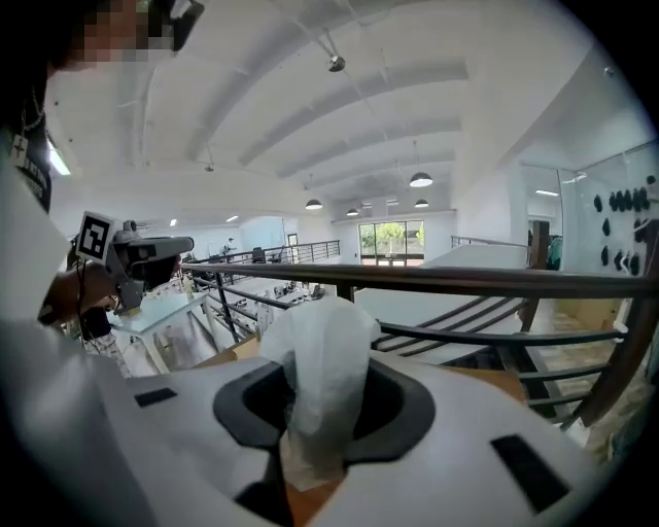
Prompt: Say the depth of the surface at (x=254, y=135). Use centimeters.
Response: About 267.7 cm from the camera.

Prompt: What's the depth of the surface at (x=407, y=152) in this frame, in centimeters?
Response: Approximately 357.3 cm.

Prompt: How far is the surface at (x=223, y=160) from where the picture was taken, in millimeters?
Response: It's 3254 mm away.

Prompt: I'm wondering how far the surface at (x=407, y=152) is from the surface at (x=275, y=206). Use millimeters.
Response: Just about 4494 mm.

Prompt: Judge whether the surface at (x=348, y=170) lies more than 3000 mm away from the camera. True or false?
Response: true

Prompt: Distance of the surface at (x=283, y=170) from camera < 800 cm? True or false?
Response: true

